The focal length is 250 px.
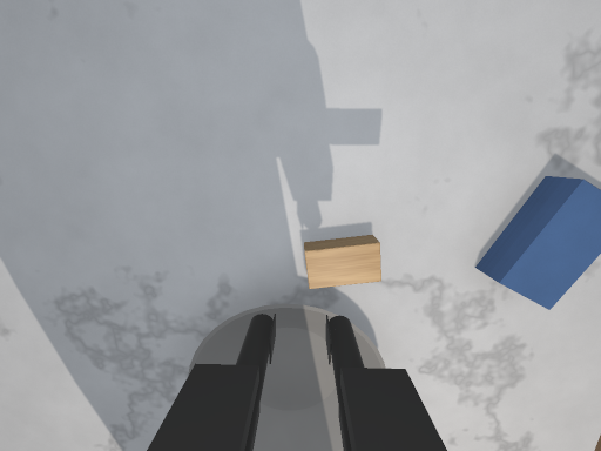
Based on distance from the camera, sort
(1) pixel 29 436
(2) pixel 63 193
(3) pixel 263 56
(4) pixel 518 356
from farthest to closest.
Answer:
(1) pixel 29 436
(4) pixel 518 356
(2) pixel 63 193
(3) pixel 263 56

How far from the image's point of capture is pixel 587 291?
198mm

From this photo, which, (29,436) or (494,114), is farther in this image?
(29,436)

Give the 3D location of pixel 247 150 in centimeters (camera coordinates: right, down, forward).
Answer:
(-3.6, -5.0, 17.1)

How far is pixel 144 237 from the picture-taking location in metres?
0.187

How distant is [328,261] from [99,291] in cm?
18.0

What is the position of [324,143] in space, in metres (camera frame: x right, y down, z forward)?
(0.016, -0.054, 0.169)

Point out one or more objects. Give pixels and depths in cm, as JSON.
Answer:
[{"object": "box", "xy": [548, 241], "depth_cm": 16.0}, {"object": "block", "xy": [343, 261], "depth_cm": 17.1}, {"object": "plate", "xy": [290, 376], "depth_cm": 21.5}]

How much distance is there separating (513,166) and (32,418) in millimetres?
450

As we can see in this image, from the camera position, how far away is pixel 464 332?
0.208m

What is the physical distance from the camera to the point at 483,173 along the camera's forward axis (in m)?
0.174

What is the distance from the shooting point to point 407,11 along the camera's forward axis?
15.0 centimetres

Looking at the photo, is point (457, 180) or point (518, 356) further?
point (518, 356)

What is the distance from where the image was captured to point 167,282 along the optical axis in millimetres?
196

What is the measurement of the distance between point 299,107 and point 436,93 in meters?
0.086

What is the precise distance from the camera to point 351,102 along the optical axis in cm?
16.3

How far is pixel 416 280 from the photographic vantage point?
0.195 meters

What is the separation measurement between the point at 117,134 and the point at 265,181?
0.101 m
